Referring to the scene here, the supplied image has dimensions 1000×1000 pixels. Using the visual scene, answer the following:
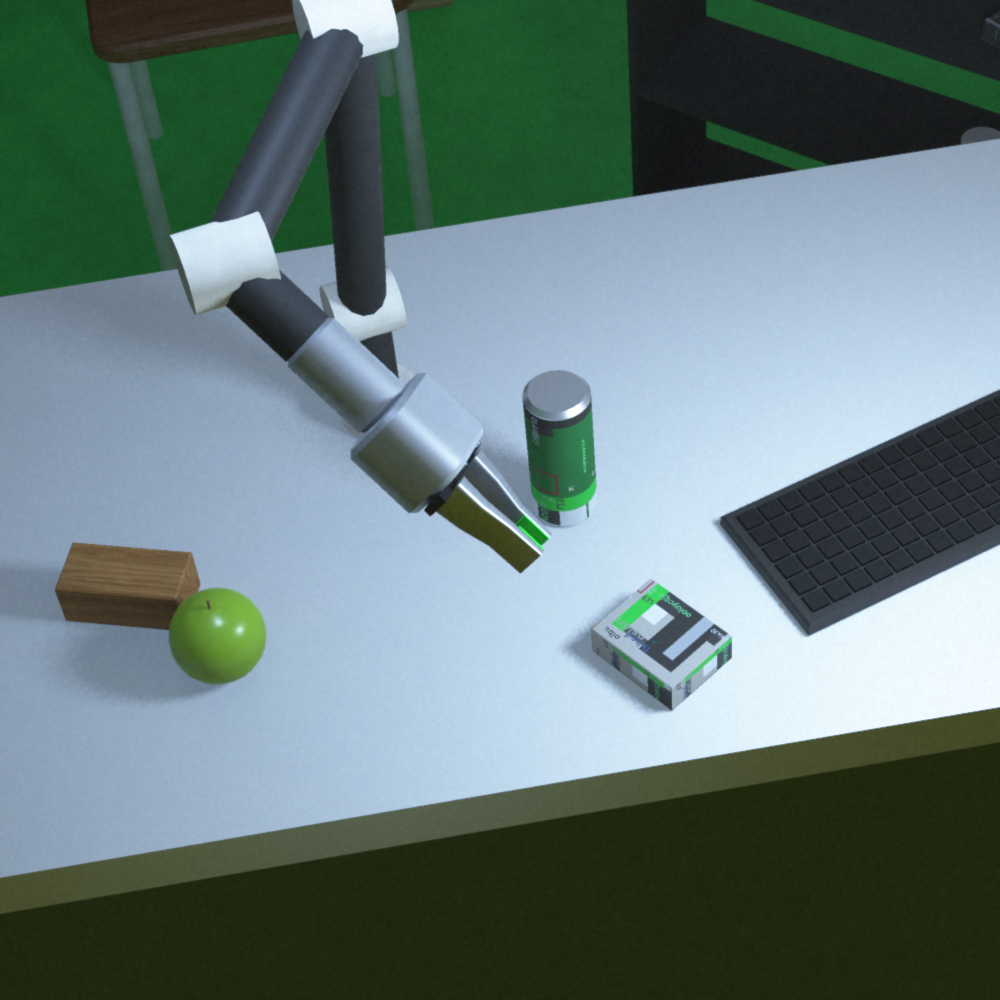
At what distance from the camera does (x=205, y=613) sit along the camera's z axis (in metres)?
1.626

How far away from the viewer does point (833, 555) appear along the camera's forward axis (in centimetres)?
168.6

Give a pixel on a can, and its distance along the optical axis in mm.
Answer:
(560, 447), 1670 mm

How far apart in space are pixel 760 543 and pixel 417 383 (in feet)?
1.408

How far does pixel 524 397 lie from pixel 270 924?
0.678 m

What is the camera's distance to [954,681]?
5.313ft

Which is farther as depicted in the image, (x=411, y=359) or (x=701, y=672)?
(x=411, y=359)

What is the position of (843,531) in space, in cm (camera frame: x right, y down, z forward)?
(27.1, 2.5, 170.4)

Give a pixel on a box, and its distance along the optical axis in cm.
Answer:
(661, 644), 162.5 cm

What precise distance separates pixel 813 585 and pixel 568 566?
19.5 cm

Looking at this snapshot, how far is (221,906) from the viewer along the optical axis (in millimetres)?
1043

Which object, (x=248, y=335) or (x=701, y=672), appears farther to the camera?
(x=248, y=335)

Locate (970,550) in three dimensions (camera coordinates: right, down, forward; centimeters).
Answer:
(36.7, 3.9, 168.5)

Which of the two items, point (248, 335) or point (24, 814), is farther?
point (248, 335)

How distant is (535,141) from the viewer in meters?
3.379

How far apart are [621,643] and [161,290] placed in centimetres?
60.2

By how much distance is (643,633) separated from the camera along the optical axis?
64.30 inches

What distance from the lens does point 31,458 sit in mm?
1839

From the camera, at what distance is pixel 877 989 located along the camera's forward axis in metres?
1.212
